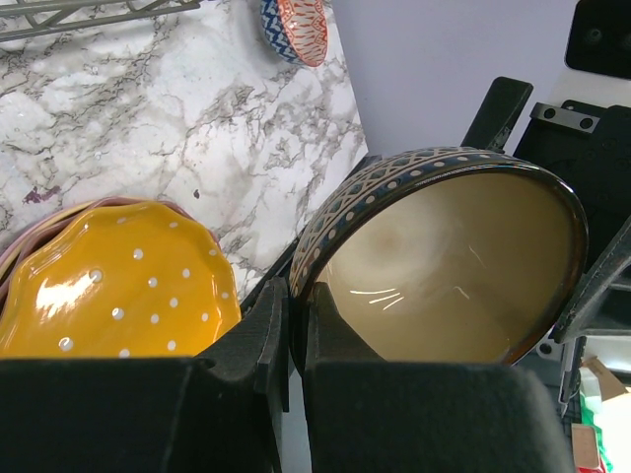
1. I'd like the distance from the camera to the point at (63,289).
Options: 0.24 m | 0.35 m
0.24 m
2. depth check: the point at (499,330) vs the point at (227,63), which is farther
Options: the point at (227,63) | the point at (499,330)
the point at (227,63)
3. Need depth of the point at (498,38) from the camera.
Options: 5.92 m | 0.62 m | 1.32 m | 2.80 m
0.62 m
